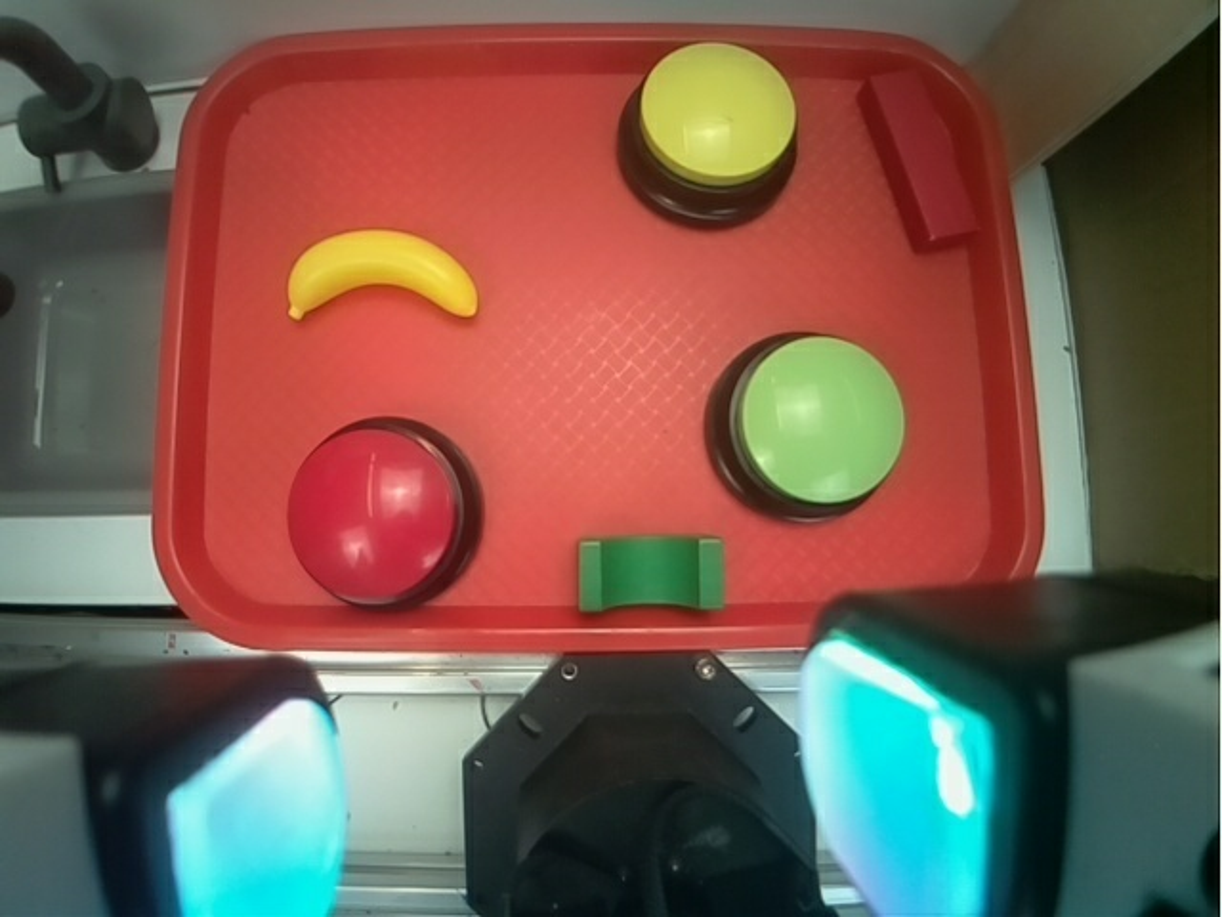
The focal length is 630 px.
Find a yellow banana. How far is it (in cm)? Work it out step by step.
Location: (380, 274)
Endpoints: (290, 275), (468, 273)
Size in pixels = sqrt((468 - 290)^2 + (275 - 273)^2) = 178 px
Actual size ≈ 8.2 cm
Depth = focal length * actual size / size in pixels = 630 * 8.2 / 178 = 29.0 cm
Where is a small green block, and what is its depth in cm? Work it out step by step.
Location: (650, 575)
Endpoints: (578, 574), (724, 572)
Size in pixels = sqrt((724 - 578)^2 + (574 - 572)^2) = 146 px
Actual size ≈ 6.2 cm
Depth = focal length * actual size / size in pixels = 630 * 6.2 / 146 = 26.8 cm
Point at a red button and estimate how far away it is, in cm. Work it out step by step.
Location: (373, 511)
Endpoints: (374, 428), (374, 604)
Size in pixels = 604 - 428 = 176 px
Actual size ≈ 7.2 cm
Depth = focal length * actual size / size in pixels = 630 * 7.2 / 176 = 25.8 cm
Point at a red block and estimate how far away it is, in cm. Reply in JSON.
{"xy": [915, 159], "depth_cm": 29.7}
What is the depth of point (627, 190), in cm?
30.7
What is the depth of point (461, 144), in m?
0.307
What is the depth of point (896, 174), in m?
0.302
